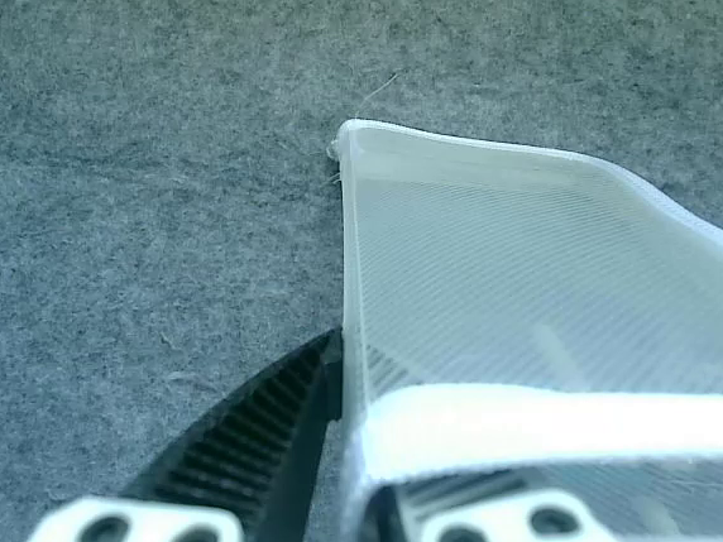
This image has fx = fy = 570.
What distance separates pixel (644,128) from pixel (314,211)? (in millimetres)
About 166mm apart.
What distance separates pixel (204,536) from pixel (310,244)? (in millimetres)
About 201mm apart.
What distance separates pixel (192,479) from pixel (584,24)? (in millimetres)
About 287mm apart.
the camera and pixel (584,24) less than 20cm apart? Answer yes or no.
no
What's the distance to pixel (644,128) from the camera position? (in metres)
Maybe 0.280m.
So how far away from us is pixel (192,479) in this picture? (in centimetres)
8.8cm, roughly.
